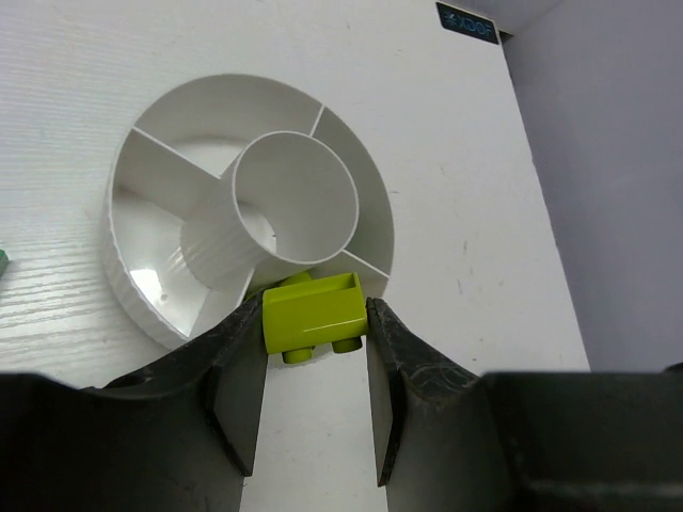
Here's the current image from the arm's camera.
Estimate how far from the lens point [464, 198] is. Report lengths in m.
It's 0.433 metres away.
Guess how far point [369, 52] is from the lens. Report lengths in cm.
Looks like 40.2 centimetres.
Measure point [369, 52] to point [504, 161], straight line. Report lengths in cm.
My estimate is 20.3 centimetres.
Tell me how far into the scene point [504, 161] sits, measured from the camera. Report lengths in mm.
It's roughly 486 millimetres from the lens.
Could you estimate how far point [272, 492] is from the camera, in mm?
Close to 269 millimetres.
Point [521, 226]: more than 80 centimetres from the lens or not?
no
